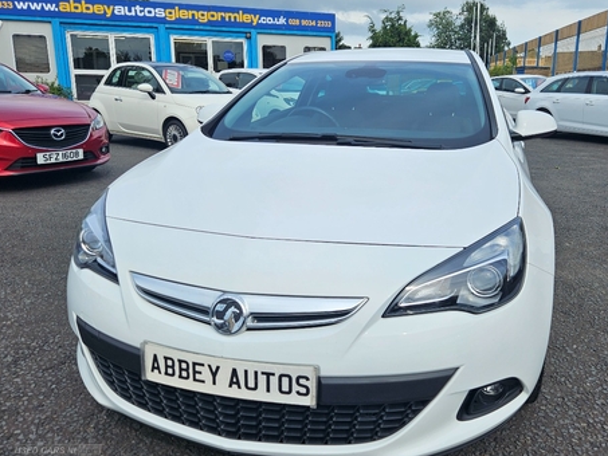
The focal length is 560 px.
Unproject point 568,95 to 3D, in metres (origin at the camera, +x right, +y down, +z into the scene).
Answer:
(5.08, -2.54, 10.52)

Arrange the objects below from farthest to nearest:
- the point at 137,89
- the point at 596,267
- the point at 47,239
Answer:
1. the point at 137,89
2. the point at 47,239
3. the point at 596,267

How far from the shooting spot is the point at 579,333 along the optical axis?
271cm

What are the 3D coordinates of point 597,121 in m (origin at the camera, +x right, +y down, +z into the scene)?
(5.35, -1.94, 9.93)

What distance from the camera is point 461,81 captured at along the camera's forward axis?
2.95 m

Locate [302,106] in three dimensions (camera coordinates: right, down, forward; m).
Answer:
(-0.01, -0.65, 3.02)

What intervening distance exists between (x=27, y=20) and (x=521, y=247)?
1789 cm

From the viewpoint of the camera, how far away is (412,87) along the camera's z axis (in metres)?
2.91

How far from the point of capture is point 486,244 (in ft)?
5.44

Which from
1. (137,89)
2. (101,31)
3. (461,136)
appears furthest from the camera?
(101,31)

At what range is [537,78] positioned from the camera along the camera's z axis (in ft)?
53.8

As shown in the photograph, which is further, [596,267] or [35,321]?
[596,267]

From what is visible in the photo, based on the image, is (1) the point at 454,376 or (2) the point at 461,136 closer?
(1) the point at 454,376

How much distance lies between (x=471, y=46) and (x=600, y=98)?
164 feet

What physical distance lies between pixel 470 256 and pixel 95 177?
234 inches

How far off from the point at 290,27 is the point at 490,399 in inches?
722

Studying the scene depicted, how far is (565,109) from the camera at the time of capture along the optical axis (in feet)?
34.5

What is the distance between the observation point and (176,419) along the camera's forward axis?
173 cm

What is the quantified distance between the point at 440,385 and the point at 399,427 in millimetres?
171

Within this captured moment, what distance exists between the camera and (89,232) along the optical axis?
2023 millimetres

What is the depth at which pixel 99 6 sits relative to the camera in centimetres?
1663

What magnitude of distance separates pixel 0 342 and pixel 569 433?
2455mm
